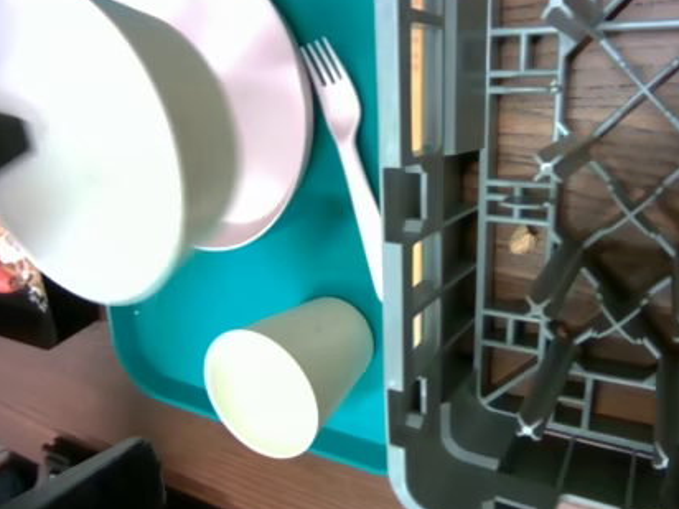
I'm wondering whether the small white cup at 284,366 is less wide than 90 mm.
yes
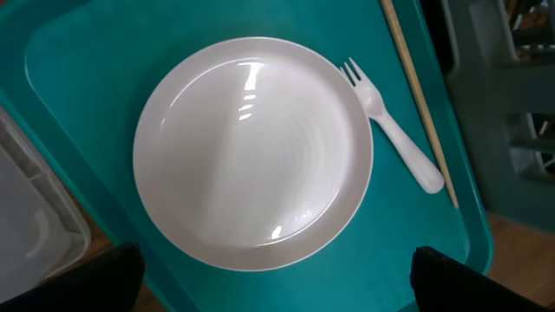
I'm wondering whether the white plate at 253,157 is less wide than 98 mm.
no
